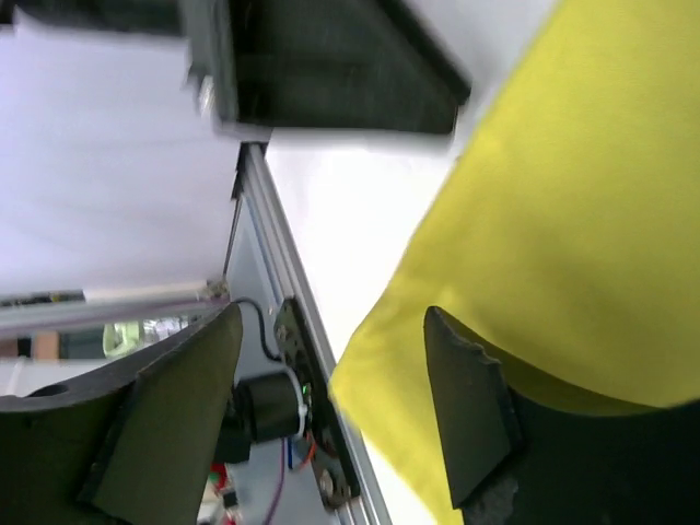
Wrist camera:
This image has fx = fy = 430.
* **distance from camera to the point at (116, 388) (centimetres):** 7.6
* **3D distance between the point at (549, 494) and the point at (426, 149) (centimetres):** 20.4
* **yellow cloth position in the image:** (591, 186)
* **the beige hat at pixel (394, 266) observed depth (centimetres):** no beige hat visible
